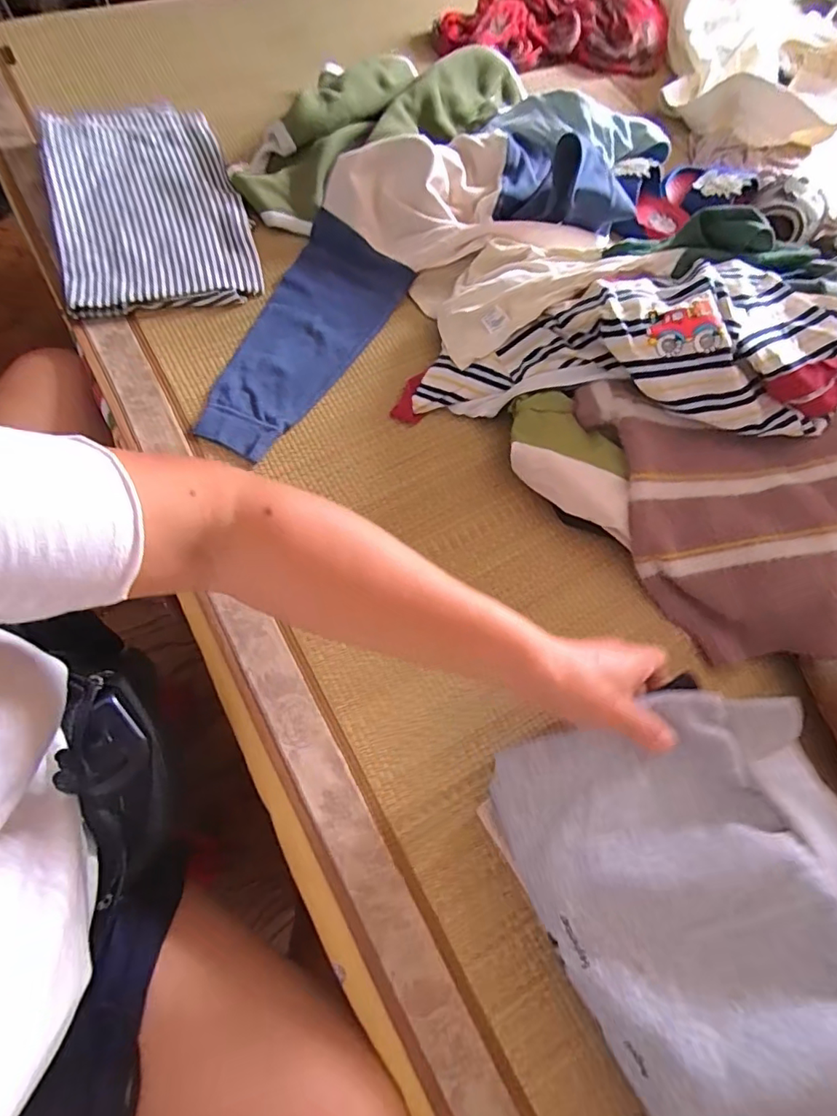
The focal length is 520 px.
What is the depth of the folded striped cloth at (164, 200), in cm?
60.6
